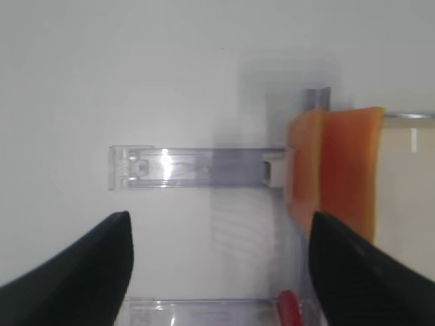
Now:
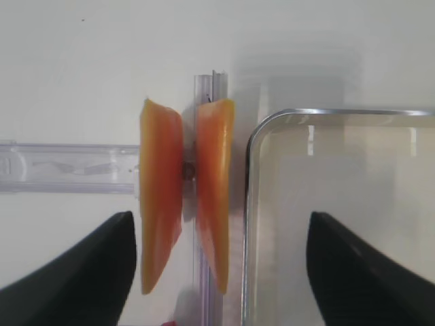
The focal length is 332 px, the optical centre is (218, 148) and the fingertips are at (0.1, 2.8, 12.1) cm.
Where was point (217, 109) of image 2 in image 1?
[365, 114]
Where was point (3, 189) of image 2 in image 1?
[142, 186]
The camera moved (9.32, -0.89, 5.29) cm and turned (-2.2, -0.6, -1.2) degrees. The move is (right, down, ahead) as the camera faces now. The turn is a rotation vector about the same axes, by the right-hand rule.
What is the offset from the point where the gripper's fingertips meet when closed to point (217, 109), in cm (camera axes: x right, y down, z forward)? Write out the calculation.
Match in image 1: (365, 114)
Lens distortion: small
Corrected for the turn = (365, 114) rotated by (2.2, 0.6, 1.2) degrees = (371, 104)
Shift in x = 371 − 217 = 154 px
Pixels from centre = 371 − 218 = 153 px
Depth = (focal length × move right − pixels from centre × move ahead) / shift = (332 × 9.32 − 153 × 5.29) / 154 = (3094.24 − 809.37) / 154 = 2284.87 / 154 = 14.8 cm
Right of the camera = (x − centre x) × depth / focal length = (217 − 218) × 14.8 / 332 = 0.0 cm
Down from the camera = (y − centre y) × depth / focal length = (109 − 148) × 14.8 / 332 = -1.7 cm
Offset = (right, down, depth) − fingertips = (0.0, -1.7, 14.8) − (0.1, 2.8, 12.1) = (-0.1, -4.5, 2.7) cm
Would closing now pinch that exact spot? no
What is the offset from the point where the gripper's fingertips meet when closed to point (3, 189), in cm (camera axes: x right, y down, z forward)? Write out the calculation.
Match in image 1: (142, 186)
Lens distortion: small
Corrected for the turn = (142, 186) rotated by (2.2, 0.6, 1.2) degrees = (145, 172)
Shift in x = 145 − 3 = 142 px
Pixels from centre = 145 − 218 = -73 px
Depth = (focal length × move right − pixels from centre × move ahead) / shift = (332 × 9.32 − (-73) × 5.29) / 142 = (3094.24 − (-386.17)) / 142 = 3480.41 / 142 = 24.5 cm
Right of the camera ≈ -15.7 cm
Down from the camera ≈ 3.0 cm
Offset = (right, down, depth) − fingertips = (-15.7, 3.0, 24.5) − (0.1, 2.8, 12.1) = (-15.8, 0.2, 12.4) cm
Would closing now pinch that exact spot? no
